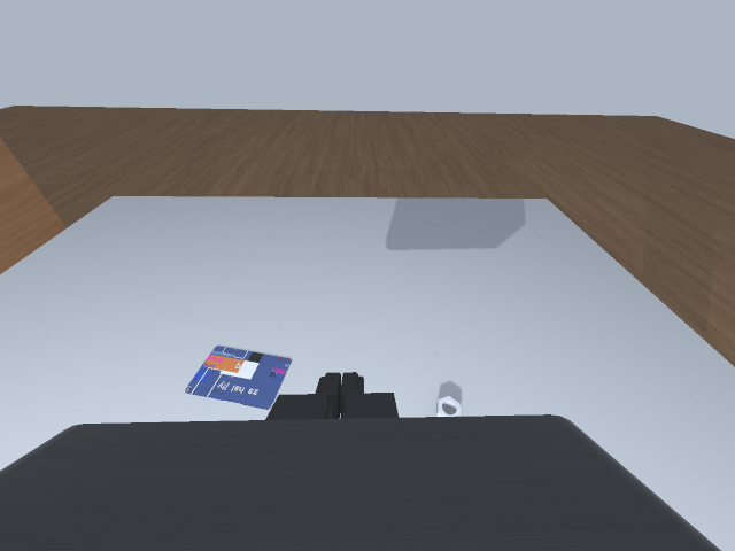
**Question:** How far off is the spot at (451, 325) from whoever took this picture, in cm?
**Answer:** About 34.4 centimeters from the camera.

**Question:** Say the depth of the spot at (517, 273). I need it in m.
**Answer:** 0.420 meters, roughly.

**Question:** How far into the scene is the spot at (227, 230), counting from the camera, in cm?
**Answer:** That's 49.3 centimeters.

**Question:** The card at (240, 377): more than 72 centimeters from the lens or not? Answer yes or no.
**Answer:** no

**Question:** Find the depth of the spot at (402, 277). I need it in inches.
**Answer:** It's roughly 16.1 inches from the lens.

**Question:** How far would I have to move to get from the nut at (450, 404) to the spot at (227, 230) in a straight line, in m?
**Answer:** My estimate is 0.429 meters.

